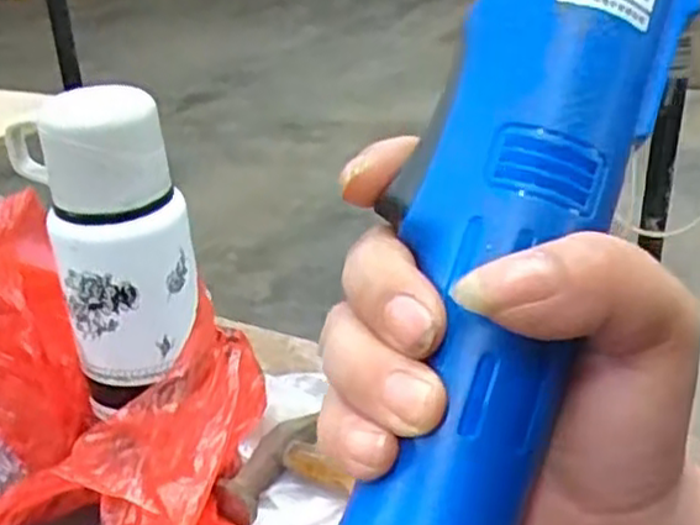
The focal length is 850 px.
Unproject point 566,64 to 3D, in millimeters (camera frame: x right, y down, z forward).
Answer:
(47, -43, 182)

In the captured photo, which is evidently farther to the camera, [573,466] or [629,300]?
[573,466]

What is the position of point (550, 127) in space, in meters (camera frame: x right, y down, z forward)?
(0.043, -0.029, 0.180)

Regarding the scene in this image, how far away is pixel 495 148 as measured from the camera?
0.607 ft

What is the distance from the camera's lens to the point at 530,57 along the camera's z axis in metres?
0.19

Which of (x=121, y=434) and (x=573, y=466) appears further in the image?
(x=121, y=434)

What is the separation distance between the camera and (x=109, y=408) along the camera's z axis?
490mm

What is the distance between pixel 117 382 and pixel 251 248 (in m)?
1.97

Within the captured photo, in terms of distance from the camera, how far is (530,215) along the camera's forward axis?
0.584 ft

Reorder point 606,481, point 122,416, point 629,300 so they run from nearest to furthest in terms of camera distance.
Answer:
point 629,300 < point 606,481 < point 122,416

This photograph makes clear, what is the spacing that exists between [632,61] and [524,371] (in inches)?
2.94

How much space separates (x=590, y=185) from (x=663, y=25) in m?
0.04

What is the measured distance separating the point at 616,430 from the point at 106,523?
350mm

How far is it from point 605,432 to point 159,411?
1.090 ft

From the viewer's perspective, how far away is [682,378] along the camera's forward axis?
0.582 feet

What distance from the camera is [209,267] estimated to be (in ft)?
7.78

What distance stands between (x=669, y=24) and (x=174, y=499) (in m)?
0.36

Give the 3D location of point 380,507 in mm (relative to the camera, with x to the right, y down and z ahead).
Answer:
(6, 50, 174)

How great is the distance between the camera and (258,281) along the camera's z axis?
246.8 centimetres

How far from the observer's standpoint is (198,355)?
490mm

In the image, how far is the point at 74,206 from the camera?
43.9 cm

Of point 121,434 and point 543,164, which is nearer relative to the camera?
point 543,164

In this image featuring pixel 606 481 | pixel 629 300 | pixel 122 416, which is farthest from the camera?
pixel 122 416
